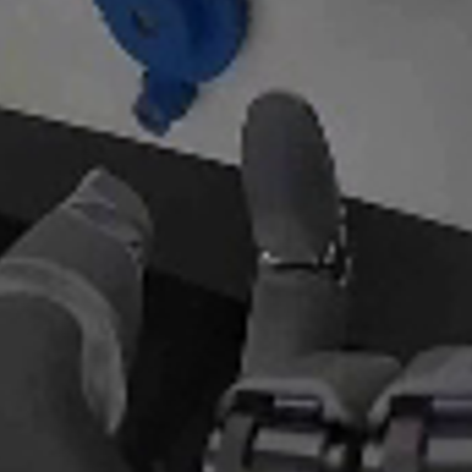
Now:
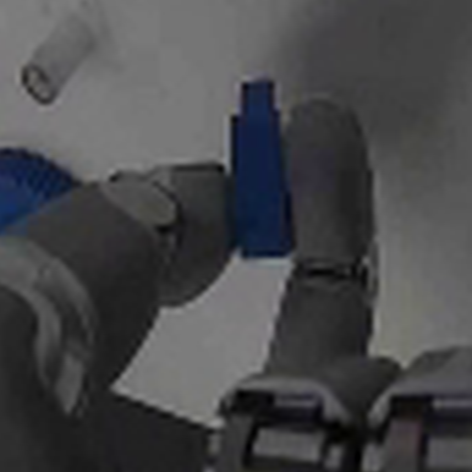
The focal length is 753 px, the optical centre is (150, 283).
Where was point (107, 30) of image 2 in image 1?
out of view
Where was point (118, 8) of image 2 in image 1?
out of view
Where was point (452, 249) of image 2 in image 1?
out of view
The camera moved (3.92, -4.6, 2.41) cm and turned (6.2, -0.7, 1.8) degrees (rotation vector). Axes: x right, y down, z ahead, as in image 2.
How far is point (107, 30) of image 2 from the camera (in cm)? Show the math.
In image 1: out of view, so can't triangulate
Depth ≈ 16.8 cm
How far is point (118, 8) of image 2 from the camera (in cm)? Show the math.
In image 1: out of view, so can't triangulate
Depth ≈ 16.2 cm
